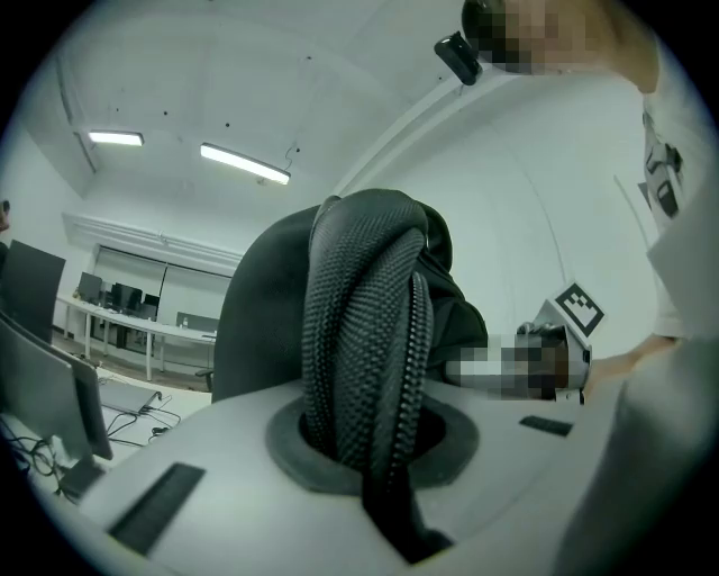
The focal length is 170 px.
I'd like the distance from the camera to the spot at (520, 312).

68.5 centimetres

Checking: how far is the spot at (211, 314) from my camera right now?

240.5 centimetres

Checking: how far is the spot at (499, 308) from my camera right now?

78.2 centimetres

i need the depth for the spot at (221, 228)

224.3 centimetres

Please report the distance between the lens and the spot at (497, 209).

85.2 centimetres

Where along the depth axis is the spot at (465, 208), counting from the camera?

104.3 centimetres

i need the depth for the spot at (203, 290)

236.7 centimetres

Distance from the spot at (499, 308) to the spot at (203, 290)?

390.4 centimetres

